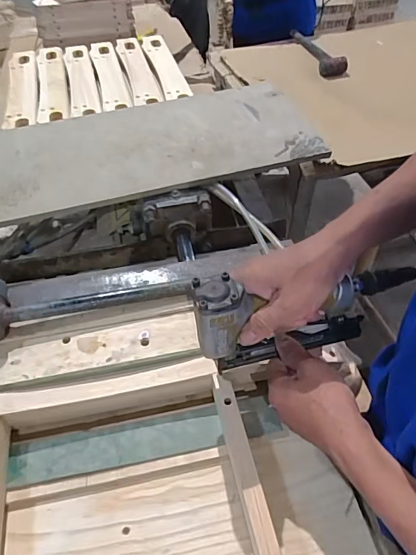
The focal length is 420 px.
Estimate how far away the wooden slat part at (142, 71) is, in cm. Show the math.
Opposite edges: (128, 38), (150, 104)
Actual span ≈ 18.2 cm
Apparent span = √((150 - 128)² + (104 - 38)²) = 70 px
Depth = focal length · actual span / apparent span = 420 · 18.2 / 70 = 109.2 cm
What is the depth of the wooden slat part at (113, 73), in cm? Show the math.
Opposite edges: (102, 42), (118, 109)
Actual span ≈ 17.9 cm
Apparent span = √((118 - 102)² + (109 - 42)²) = 69 px
Depth = focal length · actual span / apparent span = 420 · 17.9 / 69 = 109.0 cm
